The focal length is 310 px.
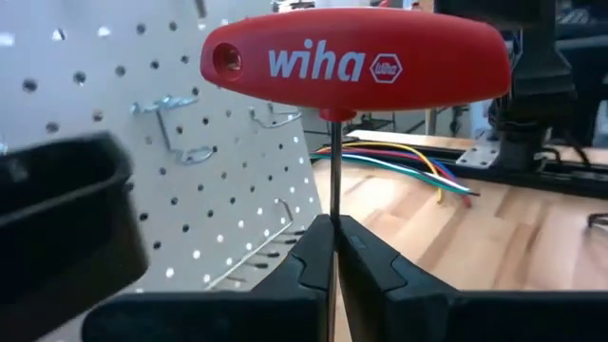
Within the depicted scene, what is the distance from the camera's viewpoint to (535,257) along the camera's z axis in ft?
1.05

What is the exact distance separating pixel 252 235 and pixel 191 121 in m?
0.12

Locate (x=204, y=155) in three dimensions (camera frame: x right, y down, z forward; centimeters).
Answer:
(-8.4, -1.5, 25.3)

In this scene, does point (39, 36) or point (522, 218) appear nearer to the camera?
point (39, 36)

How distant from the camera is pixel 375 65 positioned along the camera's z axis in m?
0.07

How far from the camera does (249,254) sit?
0.29 metres

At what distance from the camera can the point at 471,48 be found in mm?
69

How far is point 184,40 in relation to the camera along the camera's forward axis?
236mm

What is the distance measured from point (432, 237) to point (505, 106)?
0.673 feet

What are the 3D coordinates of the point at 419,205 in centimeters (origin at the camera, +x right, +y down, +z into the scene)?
(16.5, 4.7, 45.1)

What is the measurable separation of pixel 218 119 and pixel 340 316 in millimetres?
216

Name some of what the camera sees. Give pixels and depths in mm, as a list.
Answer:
- red T-handled driver [356, 58]: 68 mm

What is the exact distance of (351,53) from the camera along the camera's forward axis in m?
0.07

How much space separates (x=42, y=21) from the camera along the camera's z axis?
17.5 centimetres

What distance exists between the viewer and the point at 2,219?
0.08 metres

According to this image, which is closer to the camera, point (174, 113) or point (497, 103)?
point (174, 113)

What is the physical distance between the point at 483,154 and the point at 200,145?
0.46 meters

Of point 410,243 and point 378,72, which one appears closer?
point 378,72
